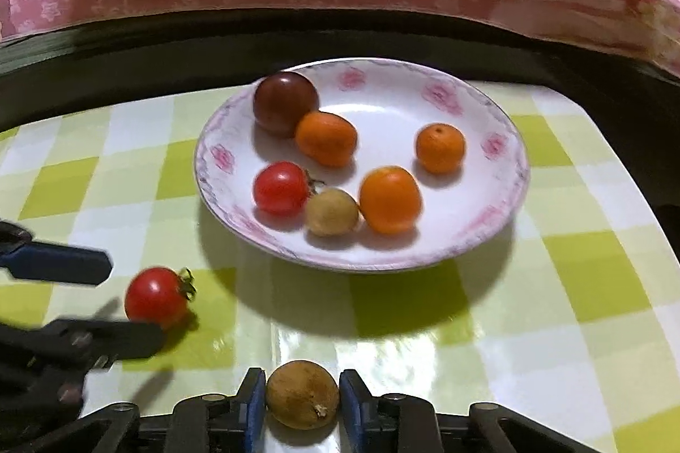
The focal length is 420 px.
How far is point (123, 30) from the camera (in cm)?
28.4
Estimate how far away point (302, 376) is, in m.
0.138
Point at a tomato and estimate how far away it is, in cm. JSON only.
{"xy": [157, 296], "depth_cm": 18.1}
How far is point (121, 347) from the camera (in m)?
0.146
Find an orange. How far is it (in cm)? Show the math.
Position in the image: (389, 194)
Opposite edges: (381, 167), (399, 233)
Size in the image = sqrt((399 - 381)^2 + (233 - 167)^2) = 68 px
Physical size ≈ 3.3 cm
Distance from the camera = focal length * physical size / size in the image = 420 * 3.3 / 68 = 20.4 cm
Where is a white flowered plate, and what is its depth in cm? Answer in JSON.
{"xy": [389, 99], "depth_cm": 27.0}
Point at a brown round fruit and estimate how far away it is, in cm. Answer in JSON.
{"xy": [302, 393], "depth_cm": 13.6}
